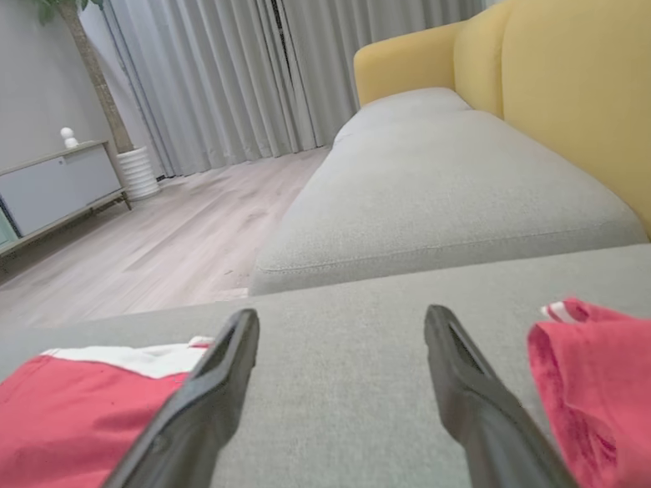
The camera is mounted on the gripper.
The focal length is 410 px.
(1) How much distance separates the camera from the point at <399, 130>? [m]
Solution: 1.255 m
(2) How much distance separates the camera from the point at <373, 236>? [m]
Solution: 0.589 m
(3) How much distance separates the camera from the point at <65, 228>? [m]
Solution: 2.966 m
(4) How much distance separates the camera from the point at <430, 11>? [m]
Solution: 3.210 m
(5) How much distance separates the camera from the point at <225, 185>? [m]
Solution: 3.058 m
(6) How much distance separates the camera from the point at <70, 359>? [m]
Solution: 0.284 m
